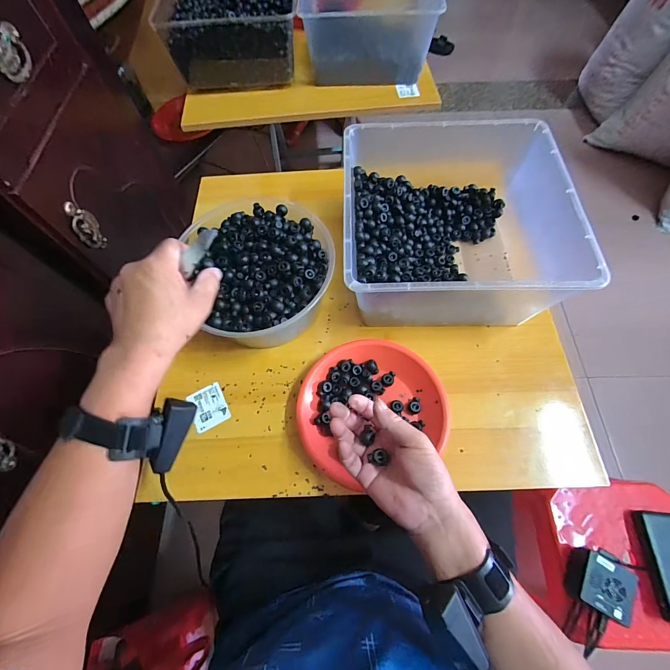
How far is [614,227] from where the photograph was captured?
1.188 metres

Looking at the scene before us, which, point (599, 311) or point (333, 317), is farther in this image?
point (599, 311)

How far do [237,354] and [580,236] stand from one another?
19.10 inches

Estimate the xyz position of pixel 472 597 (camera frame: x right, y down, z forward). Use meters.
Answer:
(0.122, 0.232, 0.290)

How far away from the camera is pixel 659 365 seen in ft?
3.594

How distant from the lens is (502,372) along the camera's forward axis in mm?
474

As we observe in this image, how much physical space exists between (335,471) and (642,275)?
1.364 m

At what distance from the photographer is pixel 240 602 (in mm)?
457

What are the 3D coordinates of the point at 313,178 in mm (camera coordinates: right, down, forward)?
(-42, -302, 633)

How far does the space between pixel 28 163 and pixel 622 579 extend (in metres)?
1.046

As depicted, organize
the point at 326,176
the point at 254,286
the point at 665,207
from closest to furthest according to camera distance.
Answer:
the point at 254,286 → the point at 326,176 → the point at 665,207

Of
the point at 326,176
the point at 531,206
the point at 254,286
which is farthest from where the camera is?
the point at 326,176

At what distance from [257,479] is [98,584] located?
181 millimetres

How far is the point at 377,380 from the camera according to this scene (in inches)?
18.35

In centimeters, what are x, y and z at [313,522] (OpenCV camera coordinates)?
(-3.5, 30.3, 53.1)

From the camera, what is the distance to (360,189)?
52.7cm

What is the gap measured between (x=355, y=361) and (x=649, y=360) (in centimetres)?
124.5

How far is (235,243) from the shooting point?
0.464 metres

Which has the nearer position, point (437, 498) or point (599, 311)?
point (437, 498)

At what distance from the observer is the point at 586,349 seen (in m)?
1.395

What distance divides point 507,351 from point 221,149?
3.374ft

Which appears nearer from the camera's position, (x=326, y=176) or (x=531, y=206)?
(x=531, y=206)

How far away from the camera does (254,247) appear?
0.471 meters
